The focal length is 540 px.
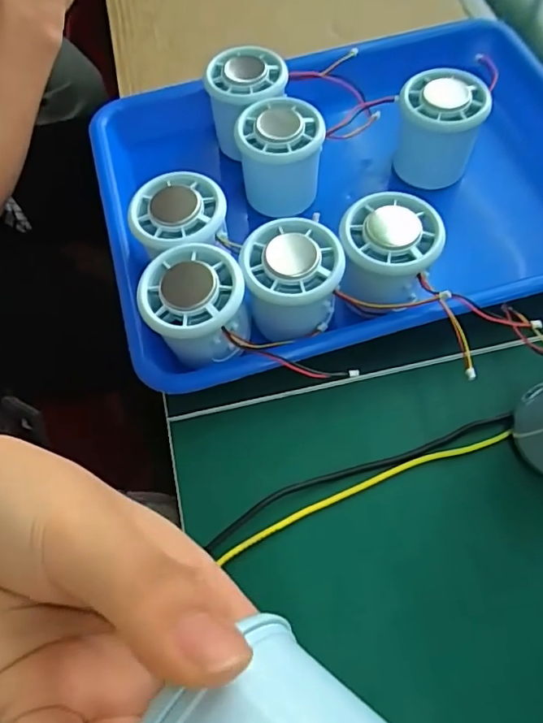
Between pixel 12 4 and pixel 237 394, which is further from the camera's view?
pixel 12 4

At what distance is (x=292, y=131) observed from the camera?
1.086 ft

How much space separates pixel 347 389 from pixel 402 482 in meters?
0.063

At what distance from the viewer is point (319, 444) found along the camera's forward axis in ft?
1.077

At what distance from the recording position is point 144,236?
302 mm

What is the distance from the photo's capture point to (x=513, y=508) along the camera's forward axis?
293 mm

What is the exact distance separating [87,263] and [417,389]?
1.782 feet

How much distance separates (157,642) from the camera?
0.105 meters

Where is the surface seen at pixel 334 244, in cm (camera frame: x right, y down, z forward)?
(3.4, -6.4, 29.5)

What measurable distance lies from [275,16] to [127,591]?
692 mm

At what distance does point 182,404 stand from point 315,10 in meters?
0.547

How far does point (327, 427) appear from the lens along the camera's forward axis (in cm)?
32.6

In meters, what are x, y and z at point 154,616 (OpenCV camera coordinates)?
(-0.024, 0.051, 0.109)

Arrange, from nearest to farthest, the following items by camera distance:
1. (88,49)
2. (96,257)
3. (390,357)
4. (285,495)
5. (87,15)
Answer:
(285,495) < (390,357) < (96,257) < (87,15) < (88,49)

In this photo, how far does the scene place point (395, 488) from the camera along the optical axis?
0.969 ft

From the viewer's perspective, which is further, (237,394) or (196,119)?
(196,119)

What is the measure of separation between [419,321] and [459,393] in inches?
2.21

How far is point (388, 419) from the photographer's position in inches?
12.84

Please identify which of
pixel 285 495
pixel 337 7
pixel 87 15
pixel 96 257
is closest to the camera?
pixel 285 495

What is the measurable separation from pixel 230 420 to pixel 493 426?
150 millimetres

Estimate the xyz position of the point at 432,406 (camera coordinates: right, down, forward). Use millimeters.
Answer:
(98, 27, 326)

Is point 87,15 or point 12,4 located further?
point 87,15

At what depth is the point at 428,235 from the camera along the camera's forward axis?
11.61 inches
